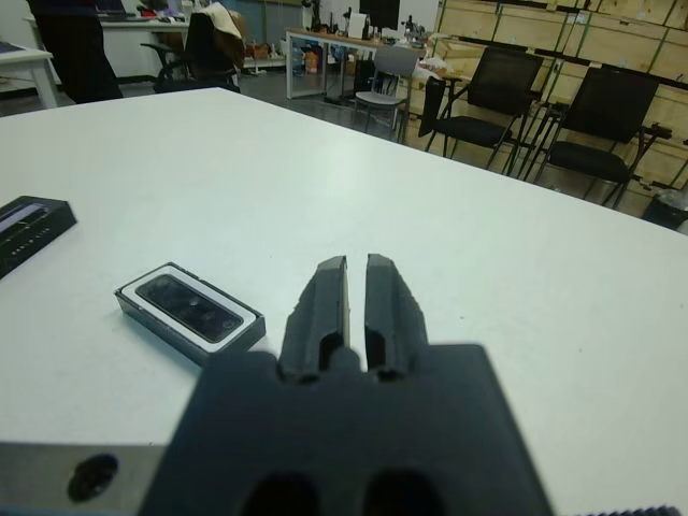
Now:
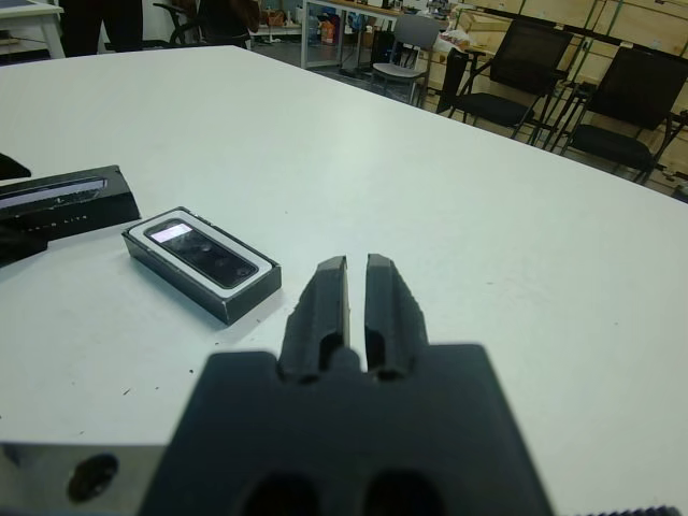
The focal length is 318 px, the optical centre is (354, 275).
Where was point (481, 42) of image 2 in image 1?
[457, 68]
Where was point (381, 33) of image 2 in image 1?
[362, 62]
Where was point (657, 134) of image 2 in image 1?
[631, 147]
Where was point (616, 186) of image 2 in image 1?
[584, 211]
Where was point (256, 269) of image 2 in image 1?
[241, 321]
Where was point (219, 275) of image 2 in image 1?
[206, 329]
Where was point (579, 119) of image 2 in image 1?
[555, 137]
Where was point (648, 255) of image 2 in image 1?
[613, 279]
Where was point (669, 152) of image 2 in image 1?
[643, 163]
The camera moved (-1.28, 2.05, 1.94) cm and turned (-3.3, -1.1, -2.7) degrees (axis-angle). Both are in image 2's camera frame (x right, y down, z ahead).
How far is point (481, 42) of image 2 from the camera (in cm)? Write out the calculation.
In image 1: (457, 68)
Lens distortion: small
Without the rotation = (457, 68) rotated by (3.3, 1.1, 2.7) degrees = (479, 45)
Parallax in y = 45 - 42 = 3 px, too small to triangulate
Estimated depth ≈ 244.9 cm
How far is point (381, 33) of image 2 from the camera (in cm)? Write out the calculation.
In image 1: (362, 62)
Lens distortion: small
Without the rotation = (362, 62) rotated by (3.3, 1.1, 2.7) degrees = (379, 35)
Parallax in x = 379 - 381 = -2 px, too small to triangulate
Estimated depth ≈ 348.1 cm
